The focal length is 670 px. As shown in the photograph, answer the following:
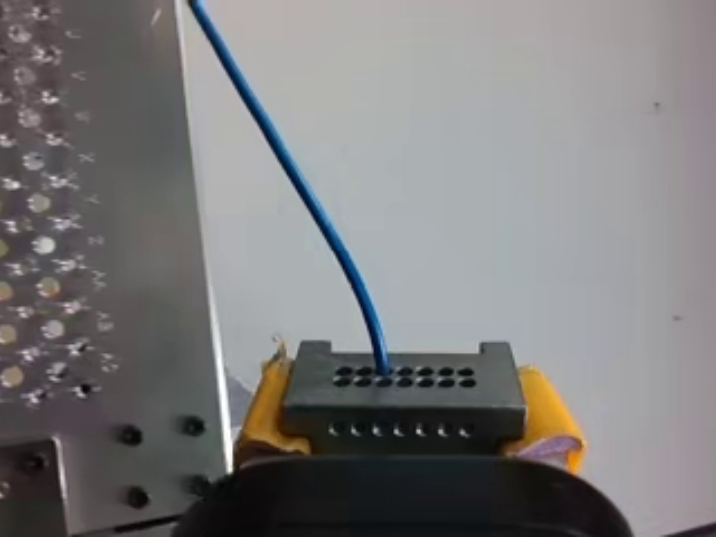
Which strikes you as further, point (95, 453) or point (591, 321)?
point (591, 321)

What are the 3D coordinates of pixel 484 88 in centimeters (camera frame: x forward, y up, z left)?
(40.3, 10.8, -7.6)

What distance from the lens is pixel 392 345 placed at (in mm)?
380

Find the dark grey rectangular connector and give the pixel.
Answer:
(403,397)

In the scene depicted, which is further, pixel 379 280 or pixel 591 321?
pixel 591 321

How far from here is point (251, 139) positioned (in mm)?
368

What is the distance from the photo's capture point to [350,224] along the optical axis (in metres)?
0.378

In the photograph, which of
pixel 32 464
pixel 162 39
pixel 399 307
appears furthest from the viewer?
pixel 399 307

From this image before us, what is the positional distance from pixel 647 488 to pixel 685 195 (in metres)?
0.194

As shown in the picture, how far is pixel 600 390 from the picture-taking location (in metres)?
0.417

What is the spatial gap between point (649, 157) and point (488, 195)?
121mm

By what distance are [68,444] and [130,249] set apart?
0.319 ft

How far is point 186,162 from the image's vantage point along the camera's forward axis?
0.349 metres

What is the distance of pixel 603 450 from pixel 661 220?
0.155 meters

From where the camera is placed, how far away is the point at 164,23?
35.0 cm

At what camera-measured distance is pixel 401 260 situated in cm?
38.5

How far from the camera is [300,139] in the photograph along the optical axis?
372mm

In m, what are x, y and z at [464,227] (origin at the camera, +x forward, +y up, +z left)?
(0.396, 0.025, -0.063)
